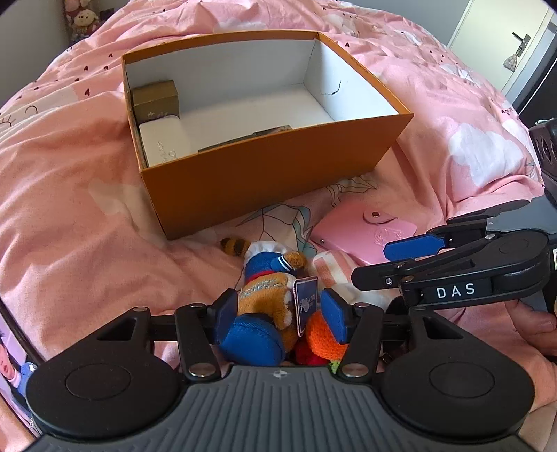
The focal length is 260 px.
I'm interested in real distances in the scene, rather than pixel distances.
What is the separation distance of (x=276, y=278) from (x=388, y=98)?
0.877ft

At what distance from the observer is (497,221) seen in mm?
130

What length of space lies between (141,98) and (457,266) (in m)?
0.356

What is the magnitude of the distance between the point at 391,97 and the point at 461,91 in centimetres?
31.1

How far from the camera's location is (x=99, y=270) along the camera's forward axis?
15.5 centimetres

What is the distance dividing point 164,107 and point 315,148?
203 mm

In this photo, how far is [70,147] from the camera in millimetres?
202

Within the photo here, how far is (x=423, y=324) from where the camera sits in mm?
76

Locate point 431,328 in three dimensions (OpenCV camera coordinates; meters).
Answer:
(0.055, 0.035, 0.077)

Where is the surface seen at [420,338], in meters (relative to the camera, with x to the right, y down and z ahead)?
(0.045, 0.034, 0.068)

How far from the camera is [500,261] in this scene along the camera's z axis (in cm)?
8.6

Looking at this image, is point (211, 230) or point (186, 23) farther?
point (186, 23)

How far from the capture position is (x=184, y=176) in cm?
18.0

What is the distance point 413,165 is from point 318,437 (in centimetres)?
38.1

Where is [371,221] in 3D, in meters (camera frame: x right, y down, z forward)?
(0.105, -0.012, 0.279)

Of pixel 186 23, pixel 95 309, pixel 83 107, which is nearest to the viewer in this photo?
pixel 95 309

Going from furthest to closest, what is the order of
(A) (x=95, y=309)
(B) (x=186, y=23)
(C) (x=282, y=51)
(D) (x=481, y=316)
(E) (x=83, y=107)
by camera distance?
1. (B) (x=186, y=23)
2. (C) (x=282, y=51)
3. (E) (x=83, y=107)
4. (D) (x=481, y=316)
5. (A) (x=95, y=309)

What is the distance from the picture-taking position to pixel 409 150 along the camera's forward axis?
0.339 meters

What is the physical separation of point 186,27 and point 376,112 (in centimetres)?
51.5

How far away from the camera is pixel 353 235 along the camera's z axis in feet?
0.906

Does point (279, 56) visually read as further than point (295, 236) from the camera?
Yes

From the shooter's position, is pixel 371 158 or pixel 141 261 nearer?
pixel 141 261

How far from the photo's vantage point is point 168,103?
27.9 cm
